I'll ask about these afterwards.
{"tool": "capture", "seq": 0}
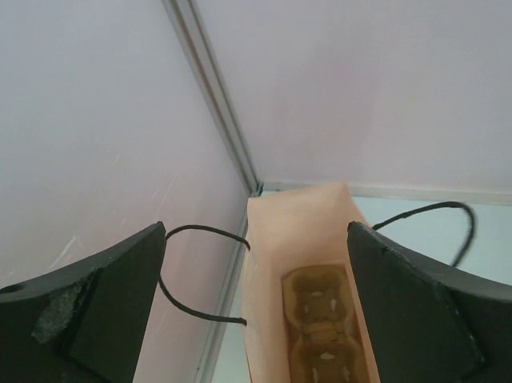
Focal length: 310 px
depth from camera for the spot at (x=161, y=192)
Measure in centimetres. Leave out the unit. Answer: 40.9
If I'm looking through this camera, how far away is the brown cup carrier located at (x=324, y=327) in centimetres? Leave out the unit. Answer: 47.2
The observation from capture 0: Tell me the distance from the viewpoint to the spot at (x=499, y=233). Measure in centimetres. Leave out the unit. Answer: 51.6
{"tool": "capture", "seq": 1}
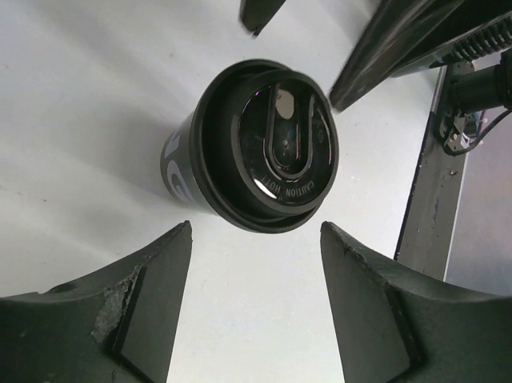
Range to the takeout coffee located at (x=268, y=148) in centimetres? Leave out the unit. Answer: 15.1
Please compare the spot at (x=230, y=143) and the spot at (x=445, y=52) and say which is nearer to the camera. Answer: spot at (x=230, y=143)
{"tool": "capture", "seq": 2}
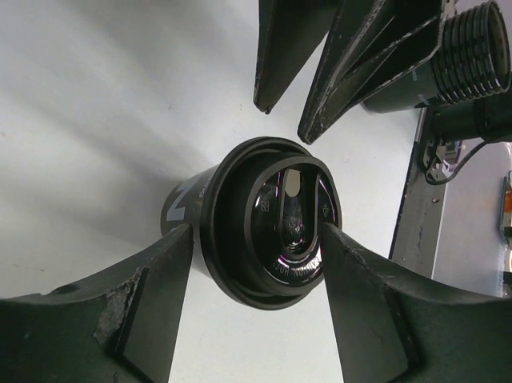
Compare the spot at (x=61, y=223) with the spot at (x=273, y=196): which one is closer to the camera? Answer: spot at (x=273, y=196)
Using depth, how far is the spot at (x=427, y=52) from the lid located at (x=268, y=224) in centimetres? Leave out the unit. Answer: 11.2
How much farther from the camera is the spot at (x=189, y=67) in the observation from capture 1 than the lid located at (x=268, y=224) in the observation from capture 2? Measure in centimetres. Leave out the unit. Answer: 9.8
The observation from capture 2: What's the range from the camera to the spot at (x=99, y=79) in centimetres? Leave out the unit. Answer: 21.0
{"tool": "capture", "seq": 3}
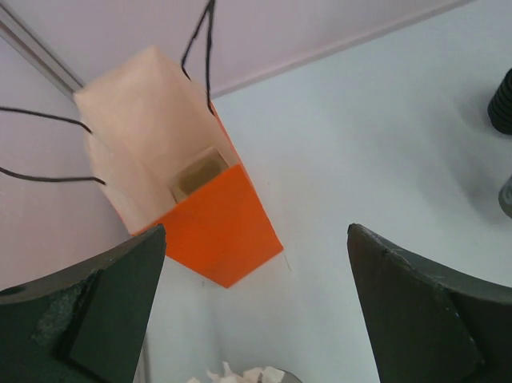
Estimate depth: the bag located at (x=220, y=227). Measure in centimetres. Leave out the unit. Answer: 32.1
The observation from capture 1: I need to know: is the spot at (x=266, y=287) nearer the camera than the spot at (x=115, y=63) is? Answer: no
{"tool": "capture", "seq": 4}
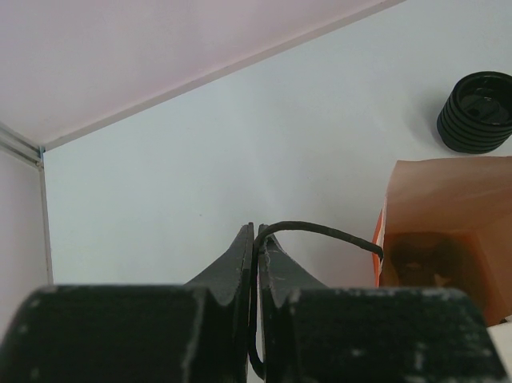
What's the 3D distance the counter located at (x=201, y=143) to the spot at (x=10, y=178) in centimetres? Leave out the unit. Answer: 33.4
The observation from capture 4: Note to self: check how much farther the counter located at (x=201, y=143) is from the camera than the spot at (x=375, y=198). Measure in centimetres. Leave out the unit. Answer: 8.1
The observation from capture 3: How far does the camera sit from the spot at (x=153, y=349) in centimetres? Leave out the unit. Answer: 46.9
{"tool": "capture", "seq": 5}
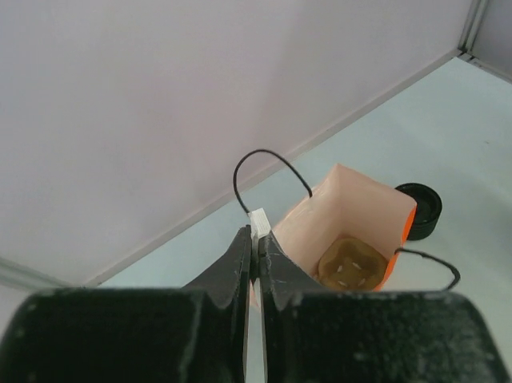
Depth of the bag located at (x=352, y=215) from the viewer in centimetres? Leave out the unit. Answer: 50.8
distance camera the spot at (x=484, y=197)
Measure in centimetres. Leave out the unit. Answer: 60.4
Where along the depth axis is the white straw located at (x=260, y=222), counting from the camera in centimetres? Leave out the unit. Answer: 13.6
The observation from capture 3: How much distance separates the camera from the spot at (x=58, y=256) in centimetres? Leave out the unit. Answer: 42.6
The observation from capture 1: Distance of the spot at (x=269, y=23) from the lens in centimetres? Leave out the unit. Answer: 29.2
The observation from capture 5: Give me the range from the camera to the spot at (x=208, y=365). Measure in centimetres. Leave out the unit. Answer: 4.0
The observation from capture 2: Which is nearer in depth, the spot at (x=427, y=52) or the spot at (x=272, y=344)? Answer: spot at (x=427, y=52)
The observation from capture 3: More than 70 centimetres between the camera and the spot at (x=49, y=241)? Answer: no
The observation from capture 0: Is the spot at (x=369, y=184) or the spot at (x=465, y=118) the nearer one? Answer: spot at (x=465, y=118)
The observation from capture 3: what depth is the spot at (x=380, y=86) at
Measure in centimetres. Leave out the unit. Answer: 58.6
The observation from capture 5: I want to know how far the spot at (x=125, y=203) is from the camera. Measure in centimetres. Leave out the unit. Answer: 63.2
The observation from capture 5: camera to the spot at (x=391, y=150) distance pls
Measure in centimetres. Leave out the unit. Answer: 71.2
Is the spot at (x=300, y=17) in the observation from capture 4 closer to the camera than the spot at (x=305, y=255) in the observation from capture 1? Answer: no
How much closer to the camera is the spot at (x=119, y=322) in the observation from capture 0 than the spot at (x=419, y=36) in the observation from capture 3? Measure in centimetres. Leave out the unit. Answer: 51.5
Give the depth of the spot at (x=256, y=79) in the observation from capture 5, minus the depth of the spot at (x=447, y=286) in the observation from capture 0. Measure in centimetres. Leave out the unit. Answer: 51.3
